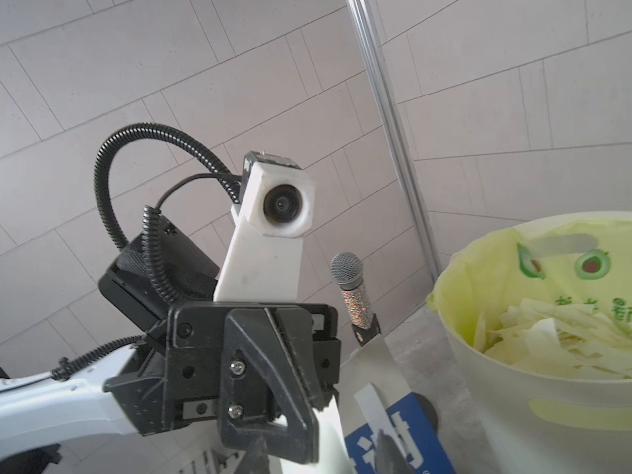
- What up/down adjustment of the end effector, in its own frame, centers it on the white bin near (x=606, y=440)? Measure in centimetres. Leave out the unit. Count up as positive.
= -15.8
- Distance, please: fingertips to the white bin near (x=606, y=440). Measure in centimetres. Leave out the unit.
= 30.9
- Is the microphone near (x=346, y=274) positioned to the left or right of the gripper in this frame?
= right
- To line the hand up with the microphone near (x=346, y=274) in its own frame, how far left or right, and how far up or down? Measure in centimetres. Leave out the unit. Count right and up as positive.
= (3.3, -14.4)
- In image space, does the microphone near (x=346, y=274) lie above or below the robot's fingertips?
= above
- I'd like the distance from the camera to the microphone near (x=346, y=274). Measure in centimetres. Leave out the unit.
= 48.3
